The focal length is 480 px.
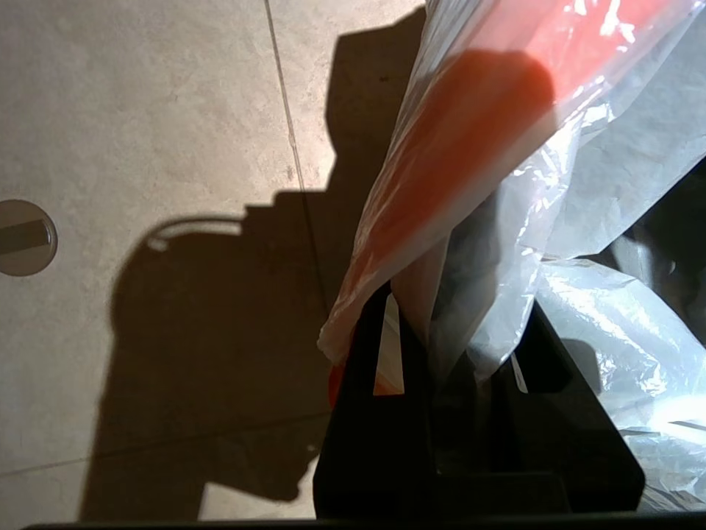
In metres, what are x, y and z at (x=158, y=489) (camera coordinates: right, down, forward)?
(-0.165, 0.192, 0.418)

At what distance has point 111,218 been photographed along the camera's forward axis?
395 millimetres

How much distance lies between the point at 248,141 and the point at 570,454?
1.176ft

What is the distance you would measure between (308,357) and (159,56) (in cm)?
26.1

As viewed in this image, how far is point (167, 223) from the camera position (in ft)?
1.292

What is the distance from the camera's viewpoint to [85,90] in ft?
1.260

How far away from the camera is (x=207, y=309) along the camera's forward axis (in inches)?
15.69

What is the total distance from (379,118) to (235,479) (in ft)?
1.064

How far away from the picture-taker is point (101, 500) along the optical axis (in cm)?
42.2

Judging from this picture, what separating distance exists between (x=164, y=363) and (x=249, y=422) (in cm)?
8.5

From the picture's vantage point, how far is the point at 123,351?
405 millimetres

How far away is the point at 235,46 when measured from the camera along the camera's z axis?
1.233 feet

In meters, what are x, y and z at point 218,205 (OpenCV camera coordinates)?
(-0.106, -0.047, 0.391)

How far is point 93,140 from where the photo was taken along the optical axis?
0.389 metres

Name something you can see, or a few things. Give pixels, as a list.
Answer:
- new bag [587,147]
